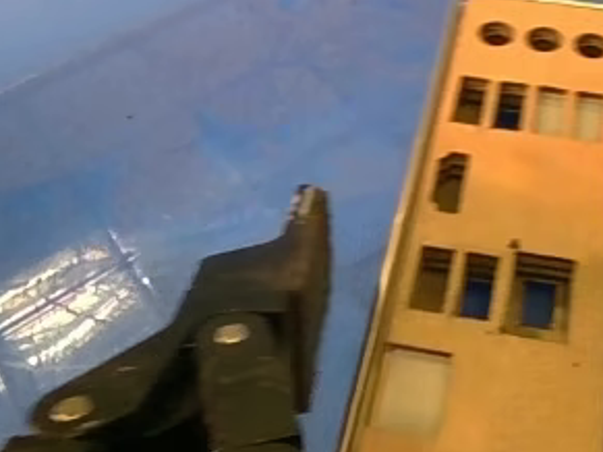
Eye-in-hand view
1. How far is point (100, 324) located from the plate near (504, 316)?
About 9.3 centimetres
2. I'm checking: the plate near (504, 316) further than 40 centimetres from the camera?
Nope
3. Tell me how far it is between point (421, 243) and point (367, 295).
About 3.1 centimetres
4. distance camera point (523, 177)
About 18.0 centimetres
